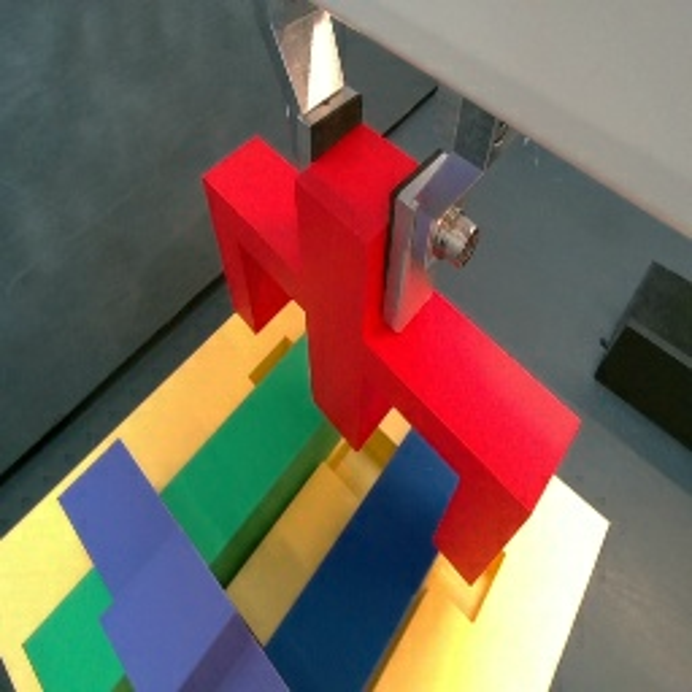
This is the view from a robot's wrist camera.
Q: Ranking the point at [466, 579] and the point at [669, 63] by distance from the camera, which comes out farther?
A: The point at [466, 579].
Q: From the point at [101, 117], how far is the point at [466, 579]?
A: Approximately 331 millimeters.
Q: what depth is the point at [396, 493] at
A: Approximately 196 millimeters.
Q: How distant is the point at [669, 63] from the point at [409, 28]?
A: Approximately 39 millimeters.
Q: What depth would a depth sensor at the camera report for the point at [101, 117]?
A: Approximately 309 millimeters.
